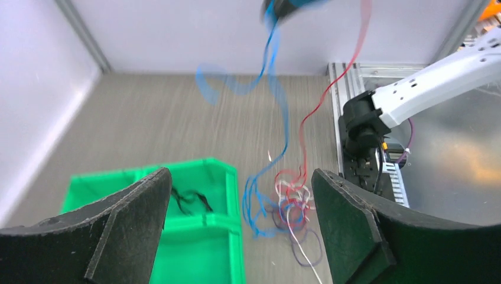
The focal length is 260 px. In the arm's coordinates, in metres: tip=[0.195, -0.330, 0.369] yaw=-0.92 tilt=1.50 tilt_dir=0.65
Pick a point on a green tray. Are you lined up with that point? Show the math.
Green tray: at (199, 257)
Spot straight below the gripper: (261, 276)
Gap right in the image ≈ -0.113 m
Gap up in the image ≈ 0.033 m
Image right, in the arm's axes = (cos(yaw), sin(yaw)) = (cos(-0.92), sin(-0.92)) = (0.606, -0.796)
Image up, in the arm's axes = (-sin(yaw), cos(yaw)) = (0.796, 0.606)
Move = gap right · image right + gap up · image up = -0.113 · (0.606, -0.796) + 0.033 · (0.796, 0.606) = (-0.042, 0.110) m
Target = tip + move = (0.195, -0.330) + (-0.042, 0.110) = (0.153, -0.220) m
Length of the move = √((-0.042)² + 0.110²) = 0.118 m
Lined up (within 0.02 m)? 0.118 ≥ 0.02, so no
